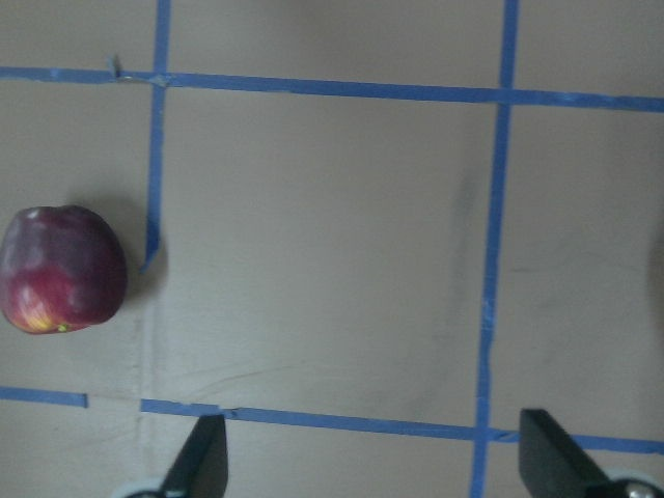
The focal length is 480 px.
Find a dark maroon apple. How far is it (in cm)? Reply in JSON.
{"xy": [63, 265], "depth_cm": 29.5}
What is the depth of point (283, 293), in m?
0.347
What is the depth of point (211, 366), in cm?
35.4
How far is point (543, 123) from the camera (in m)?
0.329
